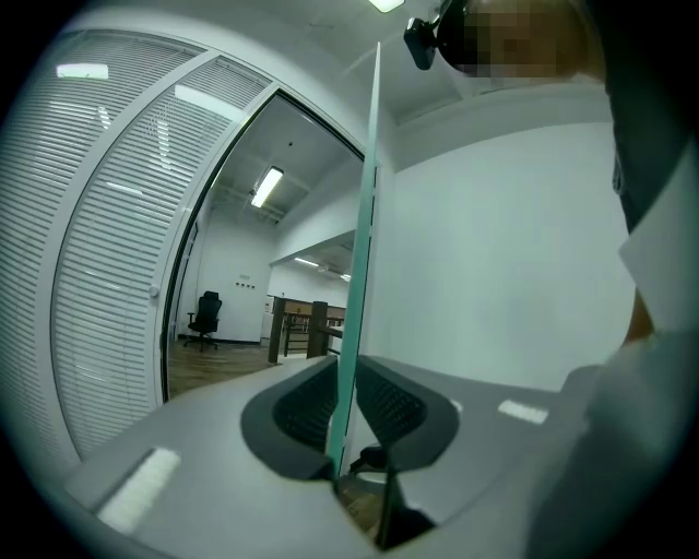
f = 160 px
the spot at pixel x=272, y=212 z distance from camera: 347.0 cm
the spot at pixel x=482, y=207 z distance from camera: 75.2 cm
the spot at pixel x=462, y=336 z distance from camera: 70.0 cm
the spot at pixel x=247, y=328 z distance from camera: 310.6 cm
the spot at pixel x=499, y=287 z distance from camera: 62.8 cm
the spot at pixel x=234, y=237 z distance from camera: 307.4 cm
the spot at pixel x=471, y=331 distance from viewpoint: 67.9 cm
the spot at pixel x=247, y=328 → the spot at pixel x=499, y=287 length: 392.9 cm
